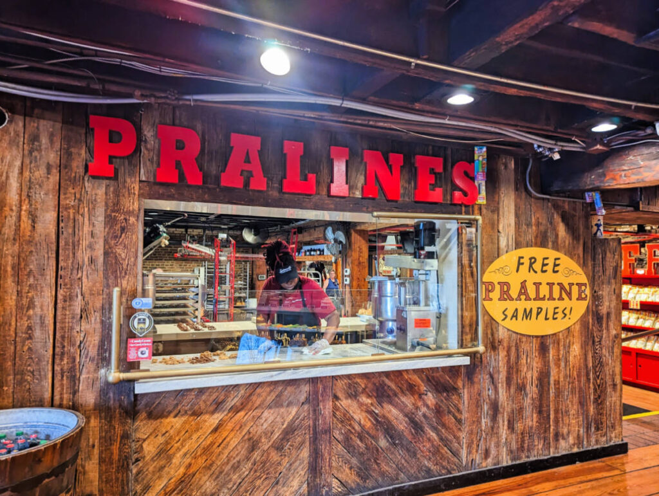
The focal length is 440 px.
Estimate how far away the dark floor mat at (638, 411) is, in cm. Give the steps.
Edges: (622, 416), (651, 411)
Real span ≈ 34.8 cm
Span in the image = √((651 - 622)² + (416 - 411)²) = 29 px
Depth = focal length × real span / span in the image = 440 × 34.8 / 29 = 528.0 cm
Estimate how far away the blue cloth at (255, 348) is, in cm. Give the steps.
Edges: (238, 348), (280, 348)
Real span ≈ 27.9 cm
Span in the image = 280 - 238 = 42 px
Depth = focal length × real span / span in the image = 440 × 27.9 / 42 = 292.3 cm
